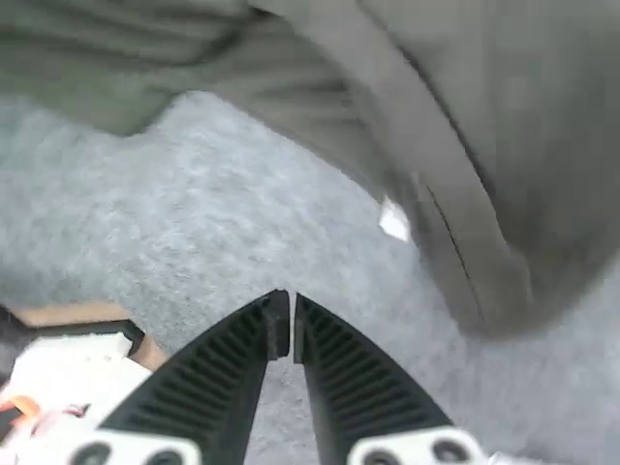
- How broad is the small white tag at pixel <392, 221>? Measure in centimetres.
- 1.5 centimetres
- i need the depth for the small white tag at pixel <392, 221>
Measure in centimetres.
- 22.4 centimetres
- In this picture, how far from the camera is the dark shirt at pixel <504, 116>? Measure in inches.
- 8.0 inches
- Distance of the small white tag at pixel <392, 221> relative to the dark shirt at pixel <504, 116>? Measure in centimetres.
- 7.1 centimetres
